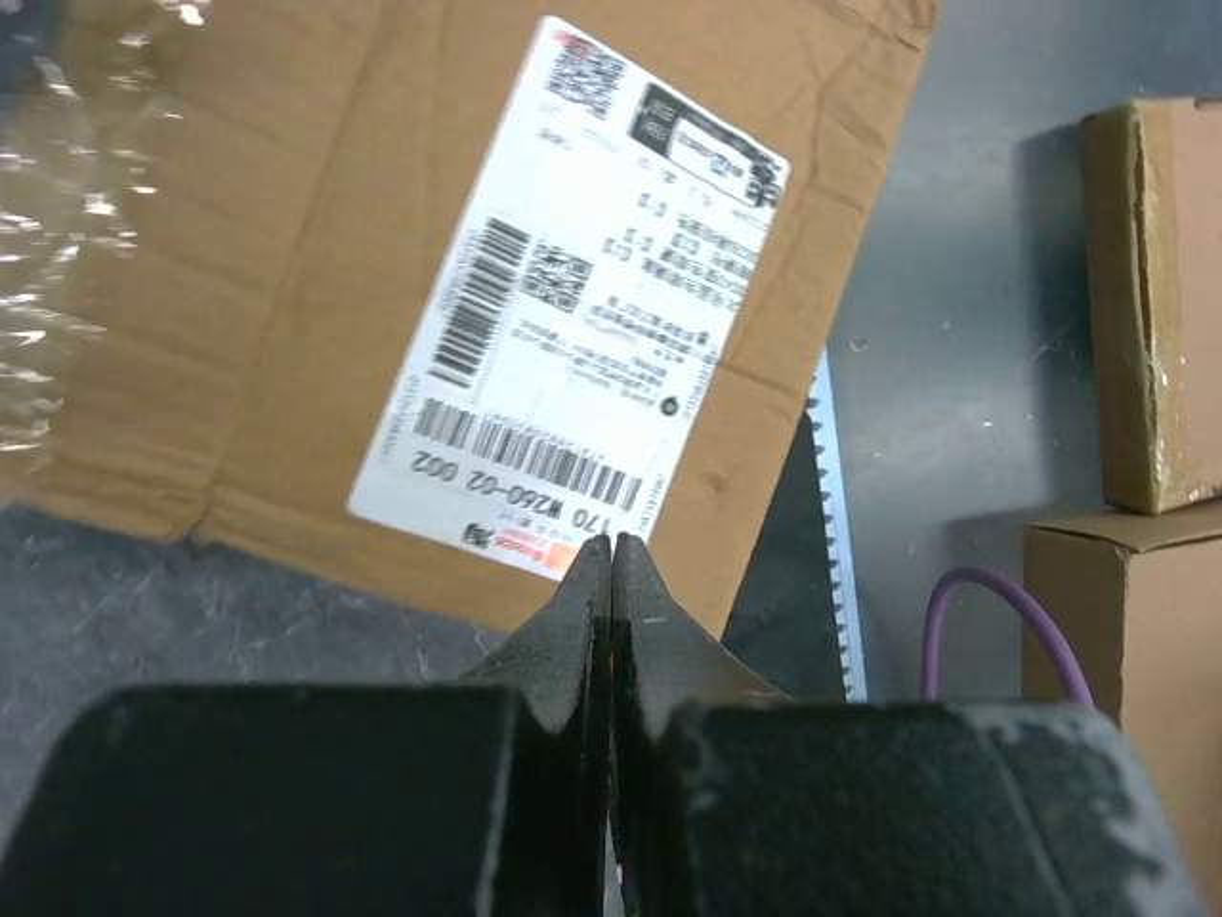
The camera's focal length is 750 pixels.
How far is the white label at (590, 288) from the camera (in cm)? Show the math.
Physical size ≈ 12.6 cm
Edges: (485, 554), (669, 89)
Size in the image = sqrt((669 - 485)^2 + (554 - 89)^2) = 500 px
Depth = focal length * physical size / size in the image = 750 * 12.6 / 500 = 18.9 cm
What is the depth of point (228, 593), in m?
0.271
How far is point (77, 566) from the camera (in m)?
0.254
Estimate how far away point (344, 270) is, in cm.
16.9
